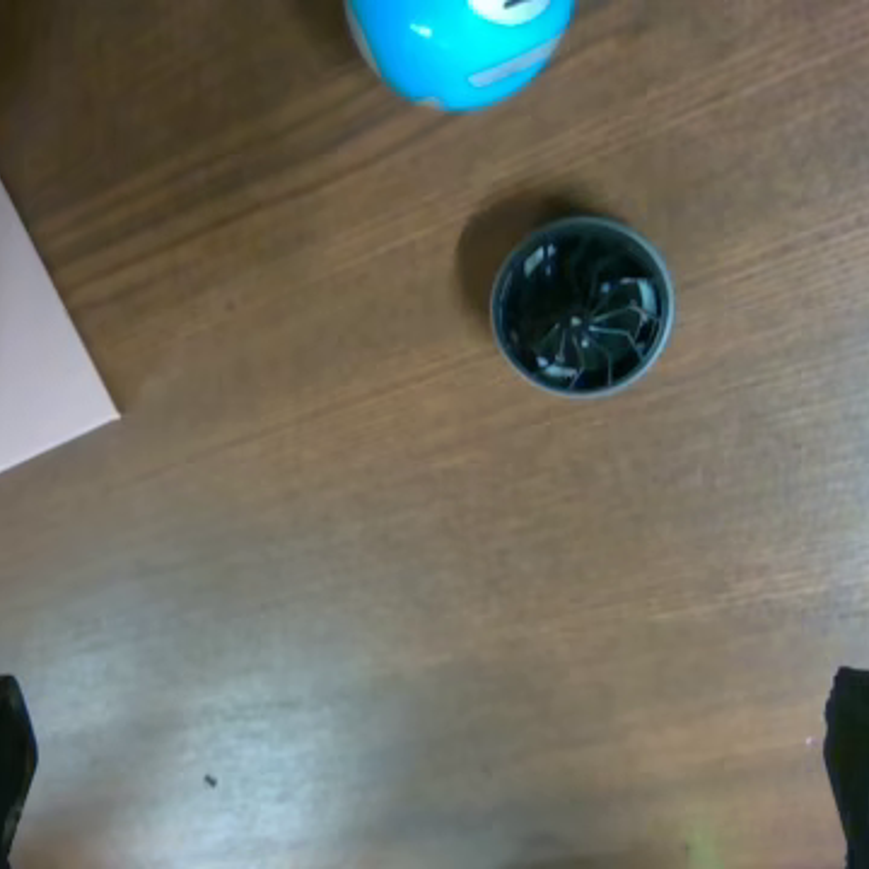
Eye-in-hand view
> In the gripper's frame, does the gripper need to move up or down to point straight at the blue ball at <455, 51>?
up
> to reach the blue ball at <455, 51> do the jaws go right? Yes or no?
yes
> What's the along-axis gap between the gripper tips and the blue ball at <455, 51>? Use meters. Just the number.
0.143
